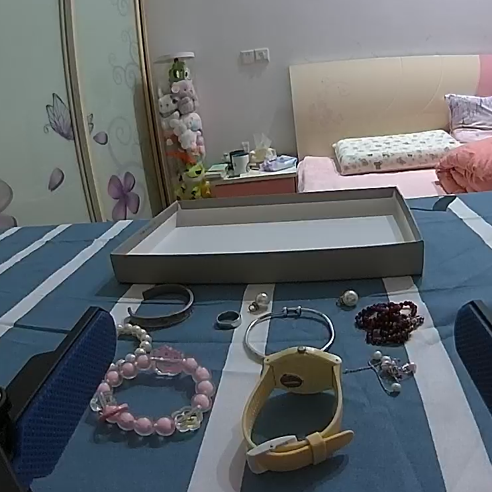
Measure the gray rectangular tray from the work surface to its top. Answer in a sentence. It's 0.035 metres tall.
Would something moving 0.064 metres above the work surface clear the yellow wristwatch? yep
